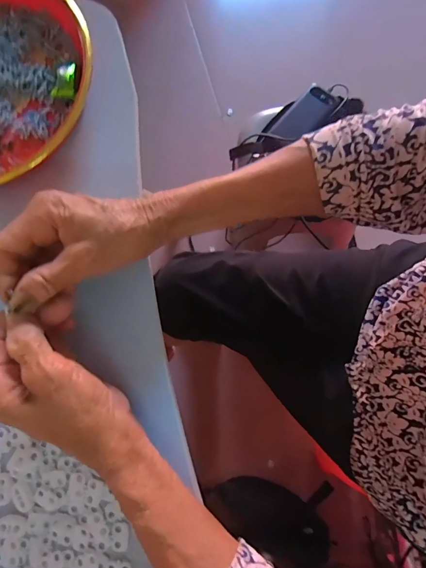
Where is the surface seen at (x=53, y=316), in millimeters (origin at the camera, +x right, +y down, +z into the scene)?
(-118, 24, 271)

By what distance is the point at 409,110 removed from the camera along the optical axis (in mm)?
270

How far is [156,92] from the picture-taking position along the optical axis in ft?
6.654

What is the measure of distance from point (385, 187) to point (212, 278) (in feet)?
0.763

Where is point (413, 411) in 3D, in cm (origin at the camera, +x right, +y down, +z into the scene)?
(18.6, 11.8, 34.0)

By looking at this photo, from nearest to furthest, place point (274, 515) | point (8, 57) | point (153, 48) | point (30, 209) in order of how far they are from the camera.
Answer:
point (30, 209), point (8, 57), point (274, 515), point (153, 48)

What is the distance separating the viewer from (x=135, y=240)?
0.262 metres

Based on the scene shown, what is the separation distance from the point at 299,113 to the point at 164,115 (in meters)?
1.591

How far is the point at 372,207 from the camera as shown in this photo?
0.962 feet

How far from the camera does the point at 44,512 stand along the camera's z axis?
0.905 feet

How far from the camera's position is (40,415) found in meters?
0.230

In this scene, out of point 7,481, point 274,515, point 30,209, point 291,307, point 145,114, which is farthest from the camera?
point 145,114

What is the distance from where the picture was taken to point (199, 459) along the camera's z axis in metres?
0.938

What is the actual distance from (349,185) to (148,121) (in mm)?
2090

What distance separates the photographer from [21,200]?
330 millimetres

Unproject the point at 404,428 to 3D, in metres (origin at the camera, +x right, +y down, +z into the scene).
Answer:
(0.182, 0.138, 0.348)

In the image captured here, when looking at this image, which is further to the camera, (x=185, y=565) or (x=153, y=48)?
(x=153, y=48)

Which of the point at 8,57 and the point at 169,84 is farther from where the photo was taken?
the point at 169,84

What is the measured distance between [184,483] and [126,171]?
0.890 feet

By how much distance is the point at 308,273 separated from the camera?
1.449 feet

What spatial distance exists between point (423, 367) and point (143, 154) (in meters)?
2.187

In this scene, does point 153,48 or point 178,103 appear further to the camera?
point 178,103

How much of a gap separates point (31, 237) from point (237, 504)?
34.85 inches
